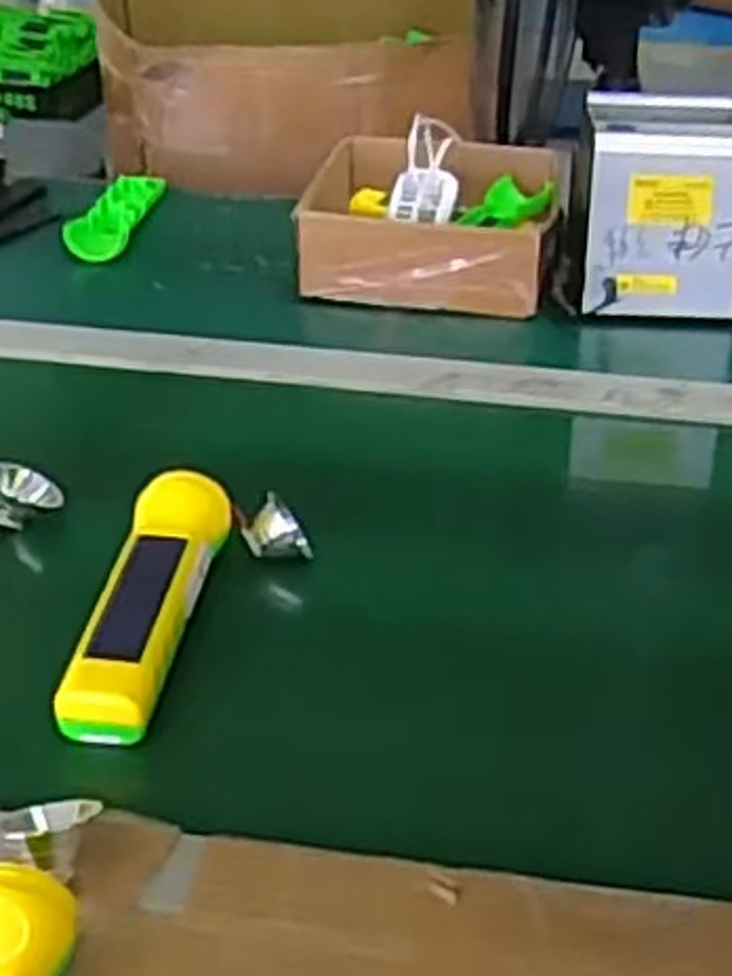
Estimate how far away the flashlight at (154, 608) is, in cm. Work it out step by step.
Opposite edges: (199, 471), (86, 743)
Physical size: about 15.3 cm
Size in the image = sqrt((199 - 86)^2 + (743 - 471)^2) = 295 px
Focal length: about 1240 px
Distance = focal length * physical size / size in the image = 1240 * 15.3 / 295 = 64.3 cm
